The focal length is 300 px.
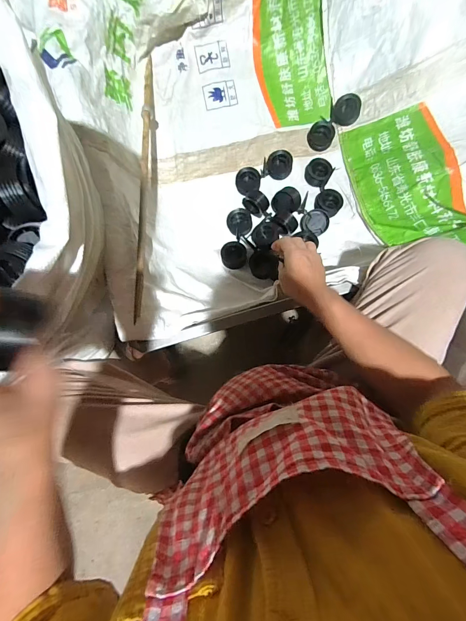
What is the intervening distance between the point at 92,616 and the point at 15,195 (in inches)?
14.75

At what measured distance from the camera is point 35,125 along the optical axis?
0.943 ft

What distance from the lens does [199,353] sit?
797mm

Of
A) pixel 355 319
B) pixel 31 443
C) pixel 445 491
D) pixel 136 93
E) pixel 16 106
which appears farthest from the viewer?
pixel 136 93

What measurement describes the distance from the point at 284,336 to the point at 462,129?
58.1 cm

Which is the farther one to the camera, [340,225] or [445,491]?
[340,225]

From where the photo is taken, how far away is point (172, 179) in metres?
0.75

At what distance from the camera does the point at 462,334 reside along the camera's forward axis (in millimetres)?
526

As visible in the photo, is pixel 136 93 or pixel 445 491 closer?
pixel 445 491

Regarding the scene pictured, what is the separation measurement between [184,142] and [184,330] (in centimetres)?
50.0

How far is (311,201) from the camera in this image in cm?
70.7

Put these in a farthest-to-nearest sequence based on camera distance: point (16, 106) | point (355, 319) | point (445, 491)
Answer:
point (355, 319) > point (16, 106) > point (445, 491)

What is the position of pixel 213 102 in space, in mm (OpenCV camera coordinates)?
(-50, -523, 757)

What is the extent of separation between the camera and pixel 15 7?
0.83 m

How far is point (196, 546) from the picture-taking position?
0.23 metres

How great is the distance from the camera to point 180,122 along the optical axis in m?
0.76

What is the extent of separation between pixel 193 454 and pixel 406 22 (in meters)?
0.96

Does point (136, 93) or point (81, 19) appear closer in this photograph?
point (81, 19)

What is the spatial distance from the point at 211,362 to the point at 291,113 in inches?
26.05

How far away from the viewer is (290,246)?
474mm

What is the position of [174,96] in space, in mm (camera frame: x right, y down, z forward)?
(-146, -537, 758)

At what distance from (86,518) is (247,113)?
1.11 m

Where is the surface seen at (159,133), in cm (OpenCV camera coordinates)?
(-18.5, -44.5, 75.7)
